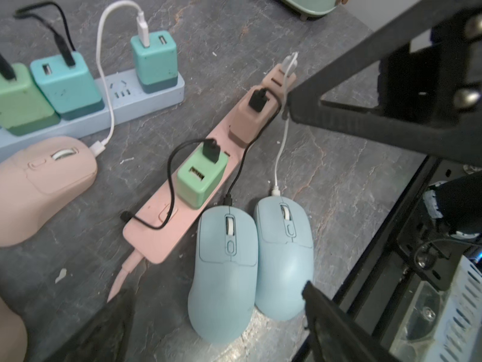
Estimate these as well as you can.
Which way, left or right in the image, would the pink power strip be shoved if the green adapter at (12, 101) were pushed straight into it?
right

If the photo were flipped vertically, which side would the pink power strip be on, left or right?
left

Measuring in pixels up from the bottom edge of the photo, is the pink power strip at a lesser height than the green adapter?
yes

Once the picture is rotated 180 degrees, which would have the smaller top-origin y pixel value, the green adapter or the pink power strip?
the pink power strip

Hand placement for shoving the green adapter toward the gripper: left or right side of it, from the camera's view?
left

